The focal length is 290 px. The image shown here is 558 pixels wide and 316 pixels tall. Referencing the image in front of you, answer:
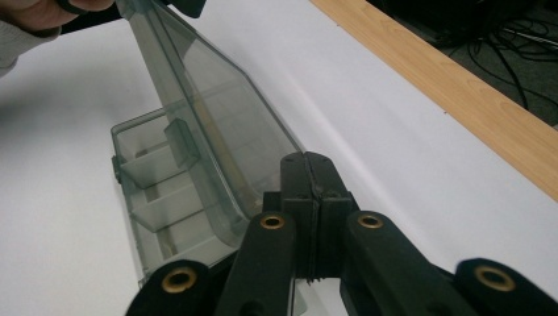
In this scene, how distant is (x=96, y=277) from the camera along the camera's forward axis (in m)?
0.229

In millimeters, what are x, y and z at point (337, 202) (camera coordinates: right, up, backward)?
(16, -12, -77)

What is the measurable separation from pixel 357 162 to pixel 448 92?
0.170 meters

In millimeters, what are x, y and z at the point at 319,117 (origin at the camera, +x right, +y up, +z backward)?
(44, 44, -312)

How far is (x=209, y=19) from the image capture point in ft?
1.434

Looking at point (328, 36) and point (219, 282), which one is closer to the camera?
point (219, 282)

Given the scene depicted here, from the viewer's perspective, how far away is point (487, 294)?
0.050 m

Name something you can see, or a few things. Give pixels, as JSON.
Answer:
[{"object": "lid", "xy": [225, 125]}, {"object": "box", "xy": [158, 191]}]

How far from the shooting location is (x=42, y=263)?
23.7 centimetres

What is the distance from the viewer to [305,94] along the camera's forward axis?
1.097 feet

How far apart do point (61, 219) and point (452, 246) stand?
340mm

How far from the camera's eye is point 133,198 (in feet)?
0.836

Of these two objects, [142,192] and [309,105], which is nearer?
[142,192]

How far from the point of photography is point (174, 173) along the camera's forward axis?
27.6 cm

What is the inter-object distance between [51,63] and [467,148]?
52.6 cm

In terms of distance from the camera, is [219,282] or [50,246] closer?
[219,282]

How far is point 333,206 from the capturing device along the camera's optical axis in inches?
3.03

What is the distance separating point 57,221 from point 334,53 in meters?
0.357
